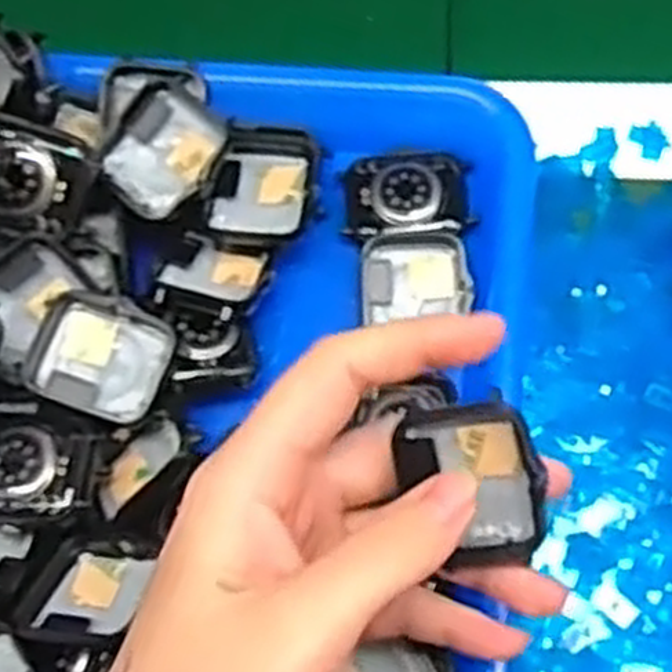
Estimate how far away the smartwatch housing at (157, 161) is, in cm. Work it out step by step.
Endpoints: (200, 100), (127, 209)
True span: about 4.6 cm
Apparent span = sqrt((200 - 127)^2 + (209 - 100)^2) = 131 px
Focal length: about 1090 px
Distance from the camera = focal length * true span / apparent span = 1090 * 4.6 / 131 = 38.3 cm
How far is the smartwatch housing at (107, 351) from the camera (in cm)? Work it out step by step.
Endpoints: (38, 330), (162, 384)
True span: about 4.4 cm
Apparent span = sqrt((162 - 38)^2 + (384 - 330)^2) = 135 px
Distance from the camera = focal length * true span / apparent span = 1090 * 4.4 / 135 = 35.5 cm
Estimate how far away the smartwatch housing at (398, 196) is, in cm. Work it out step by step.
Endpoints: (344, 196), (468, 196)
True span: about 4.5 cm
Apparent span = 468 - 344 = 124 px
Distance from the camera = focal length * true span / apparent span = 1090 * 4.5 / 124 = 39.6 cm
